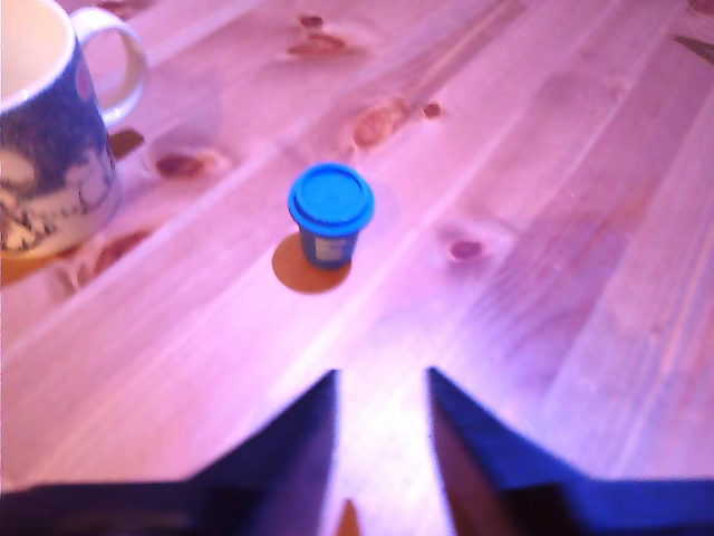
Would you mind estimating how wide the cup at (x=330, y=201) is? 1.3 inches
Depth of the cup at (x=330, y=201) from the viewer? 8.3 inches
